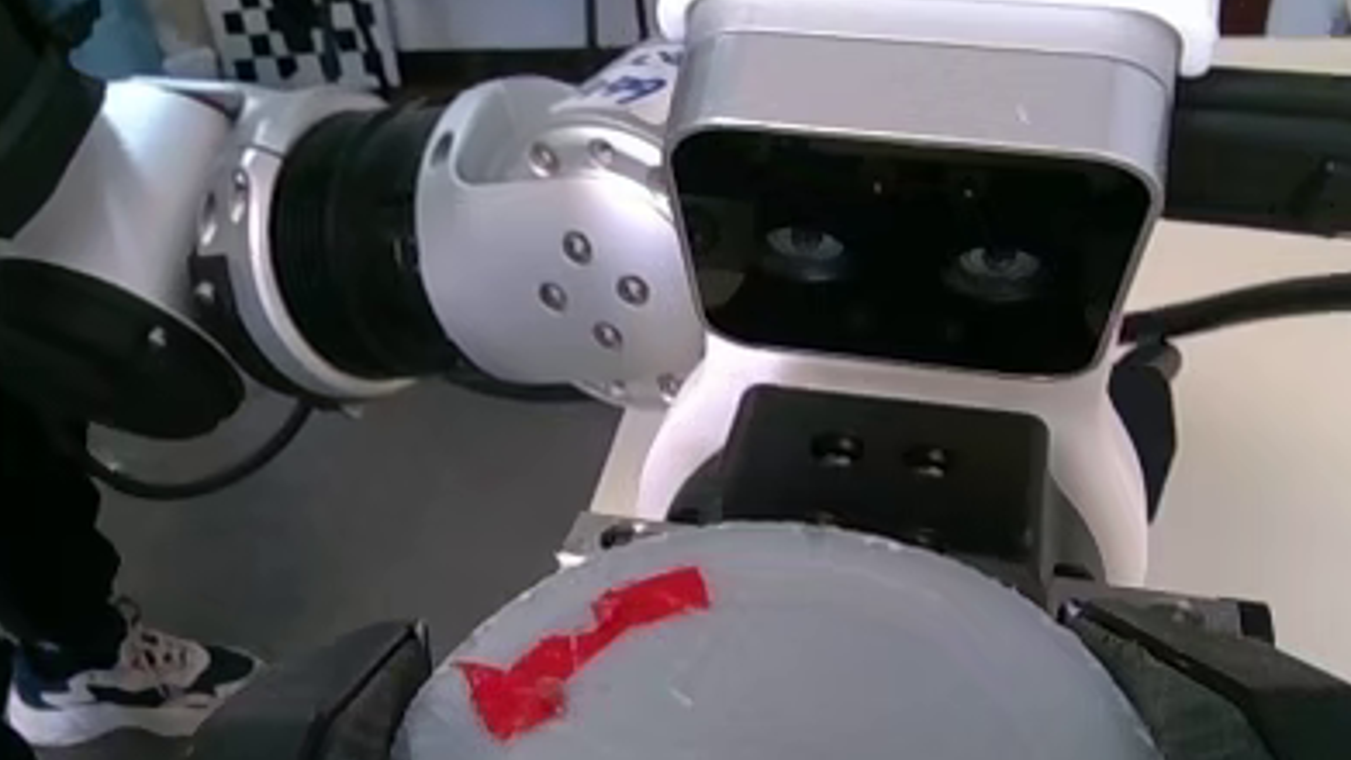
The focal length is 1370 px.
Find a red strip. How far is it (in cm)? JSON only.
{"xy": [523, 696], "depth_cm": 8.5}
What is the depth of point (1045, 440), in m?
0.147
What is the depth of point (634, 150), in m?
0.240
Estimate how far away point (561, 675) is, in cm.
8.6
